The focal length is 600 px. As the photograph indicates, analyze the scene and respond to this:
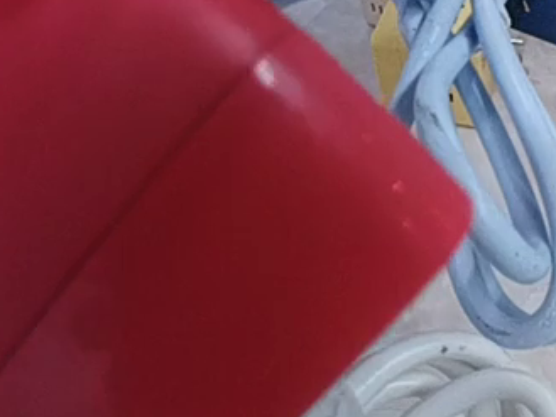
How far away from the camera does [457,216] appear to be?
3.7 centimetres

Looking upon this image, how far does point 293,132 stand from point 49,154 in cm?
1.3

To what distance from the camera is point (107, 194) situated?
0.031m

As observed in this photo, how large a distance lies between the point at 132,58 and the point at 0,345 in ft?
0.060

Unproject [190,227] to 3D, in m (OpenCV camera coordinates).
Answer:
(-0.005, 0.001, 0.032)

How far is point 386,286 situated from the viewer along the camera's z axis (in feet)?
0.111

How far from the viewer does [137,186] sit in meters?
0.032

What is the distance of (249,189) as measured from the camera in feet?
0.106

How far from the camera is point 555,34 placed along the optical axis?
1.098 feet

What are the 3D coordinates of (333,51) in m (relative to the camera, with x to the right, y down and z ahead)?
(0.037, -0.105, 0.391)

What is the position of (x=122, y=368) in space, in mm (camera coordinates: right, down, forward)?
(-9, 9, 33)

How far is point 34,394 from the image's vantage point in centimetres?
3.3

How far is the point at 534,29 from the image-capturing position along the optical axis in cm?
34.3

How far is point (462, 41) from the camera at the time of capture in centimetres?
14.0
